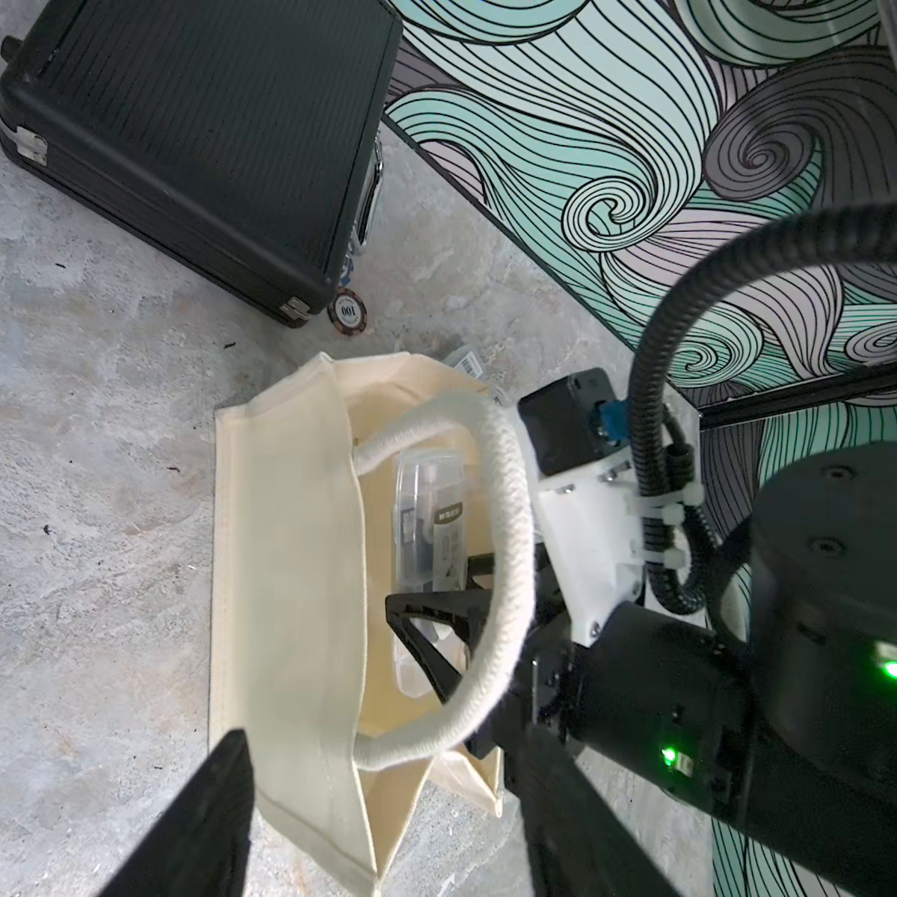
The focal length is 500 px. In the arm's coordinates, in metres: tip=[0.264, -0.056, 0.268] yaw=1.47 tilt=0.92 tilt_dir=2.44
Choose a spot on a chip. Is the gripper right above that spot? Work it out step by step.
Chip: at (350, 310)
Going straight down, the gripper lands at: (126, 641)
Error right in the picture ≈ 0.154 m
Error up in the picture ≈ 0.256 m
Picture right, in the arm's axes = (cos(yaw), sin(yaw)) = (cos(1.47), sin(1.47)) = (0.101, 0.995)
Picture up, in the arm's axes = (-sin(yaw), cos(yaw)) = (-0.995, 0.101)
Move = error right × picture right + error up × picture up = 0.154 × (0.101, 0.995) + 0.256 × (-0.995, 0.101) = (-0.239, 0.179) m
New position = tip + move = (0.264, -0.056) + (-0.239, 0.179) = (0.025, 0.123) m
Distance to move = √((-0.239)² + 0.179²) = 0.299 m
Lined up (within 0.02 m)? 0.299 ≥ 0.02, so no
